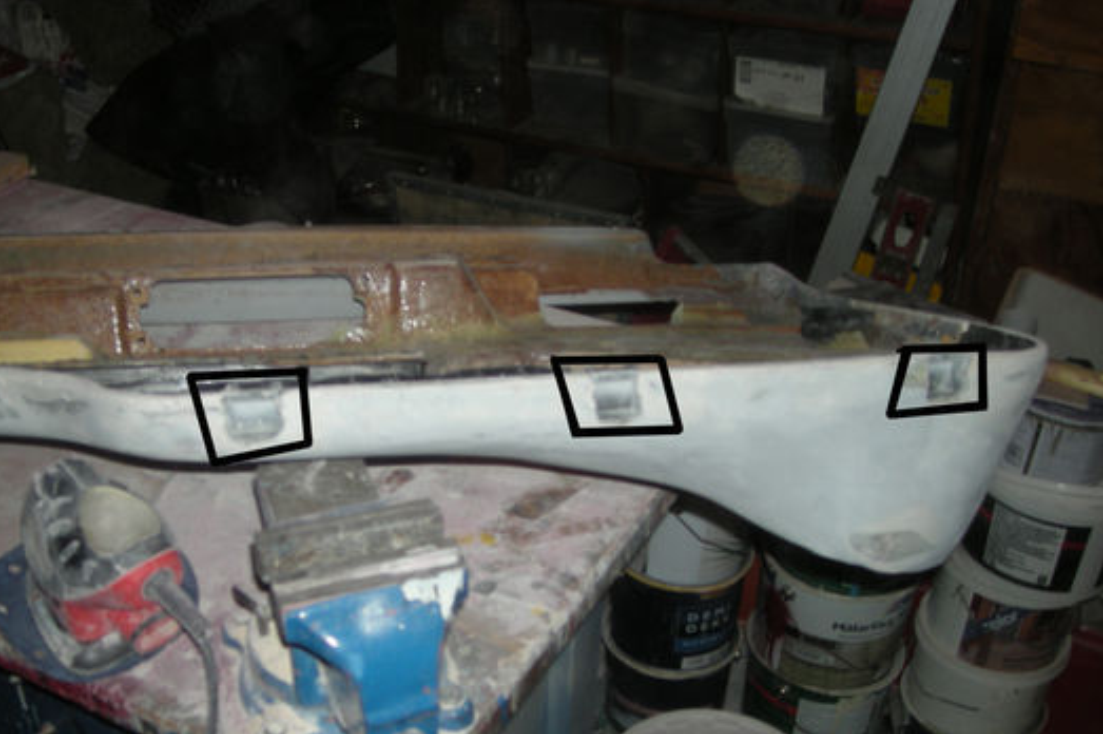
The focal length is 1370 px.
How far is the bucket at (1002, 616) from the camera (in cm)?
181.8
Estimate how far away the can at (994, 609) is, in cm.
181.8
